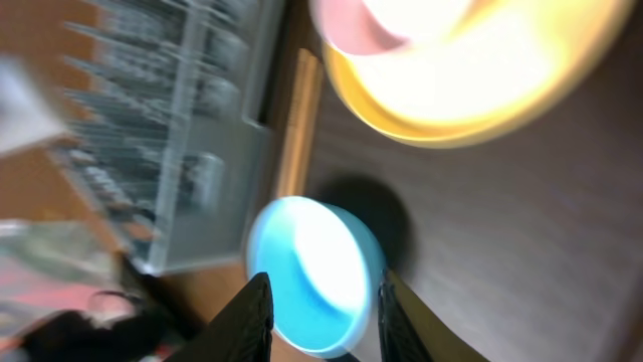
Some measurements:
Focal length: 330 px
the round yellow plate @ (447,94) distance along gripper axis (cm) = 15.9
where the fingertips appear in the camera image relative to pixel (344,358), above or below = above
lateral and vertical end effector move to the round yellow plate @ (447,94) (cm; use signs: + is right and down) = +8.9, -3.1
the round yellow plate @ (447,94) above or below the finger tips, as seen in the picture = above
